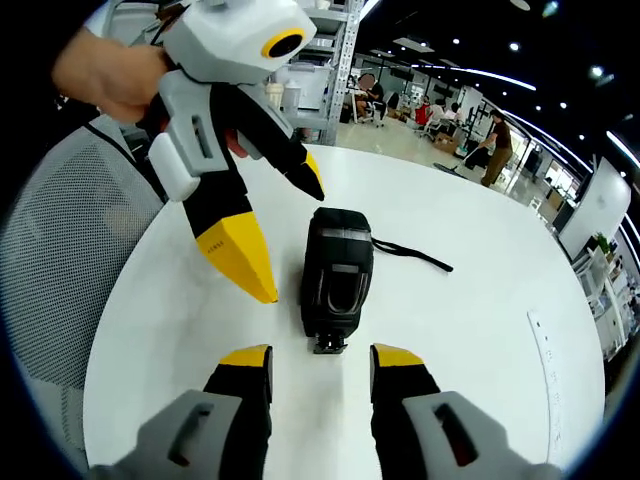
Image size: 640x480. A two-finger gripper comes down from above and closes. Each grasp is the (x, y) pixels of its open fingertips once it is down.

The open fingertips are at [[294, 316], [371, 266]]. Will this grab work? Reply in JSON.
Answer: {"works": false, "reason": "slips"}

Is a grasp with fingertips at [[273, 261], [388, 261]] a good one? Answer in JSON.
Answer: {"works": true}

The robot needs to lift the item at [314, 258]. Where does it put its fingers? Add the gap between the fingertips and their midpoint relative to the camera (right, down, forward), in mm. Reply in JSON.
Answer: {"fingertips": [[290, 272], [379, 278]], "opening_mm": 64, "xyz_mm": [9, 20, 146]}

